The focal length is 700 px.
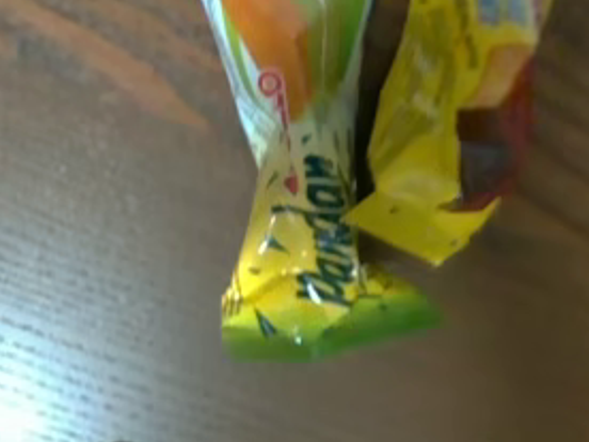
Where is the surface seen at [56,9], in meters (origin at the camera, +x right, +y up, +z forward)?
(-0.067, 0.060, 0.197)

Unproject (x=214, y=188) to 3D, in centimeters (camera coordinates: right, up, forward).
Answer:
(-2.4, 0.9, 20.7)

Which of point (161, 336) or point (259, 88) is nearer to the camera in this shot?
point (259, 88)

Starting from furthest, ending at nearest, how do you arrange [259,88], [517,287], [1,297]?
[517,287] → [1,297] → [259,88]

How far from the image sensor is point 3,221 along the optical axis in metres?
0.200

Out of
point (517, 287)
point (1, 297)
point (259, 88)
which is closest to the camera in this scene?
point (259, 88)

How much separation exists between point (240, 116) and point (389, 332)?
7.6cm

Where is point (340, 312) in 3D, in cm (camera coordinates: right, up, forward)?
(1.2, -2.4, 18.0)

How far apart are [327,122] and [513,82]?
0.048 meters

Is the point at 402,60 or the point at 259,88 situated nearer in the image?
the point at 259,88

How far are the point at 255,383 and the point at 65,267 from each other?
0.220 feet

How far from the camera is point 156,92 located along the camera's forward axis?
202 mm

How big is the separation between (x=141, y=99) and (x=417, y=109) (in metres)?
0.079

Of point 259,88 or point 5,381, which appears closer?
point 259,88

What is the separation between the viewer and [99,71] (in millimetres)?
200

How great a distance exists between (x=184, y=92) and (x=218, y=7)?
28mm

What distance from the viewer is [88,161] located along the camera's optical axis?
0.661 ft

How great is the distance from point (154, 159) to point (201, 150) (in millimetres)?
14

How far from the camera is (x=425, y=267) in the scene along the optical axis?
0.218 meters

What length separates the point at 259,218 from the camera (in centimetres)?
17.9

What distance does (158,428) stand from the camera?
0.692ft

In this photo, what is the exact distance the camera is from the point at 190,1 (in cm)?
20.1

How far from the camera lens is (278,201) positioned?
0.173 m
